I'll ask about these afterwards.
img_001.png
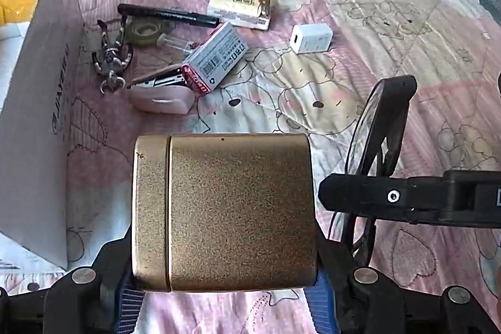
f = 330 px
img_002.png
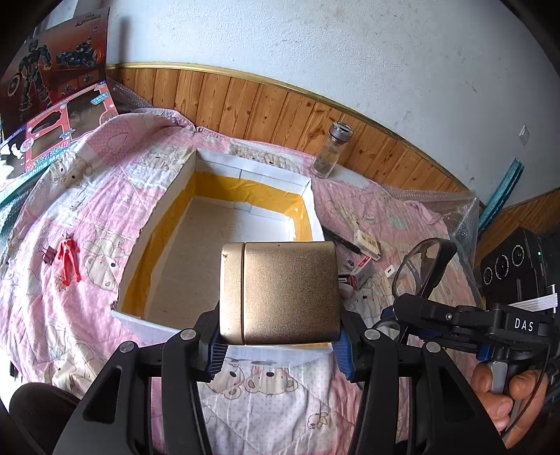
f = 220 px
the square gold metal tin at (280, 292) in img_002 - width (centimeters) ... 5
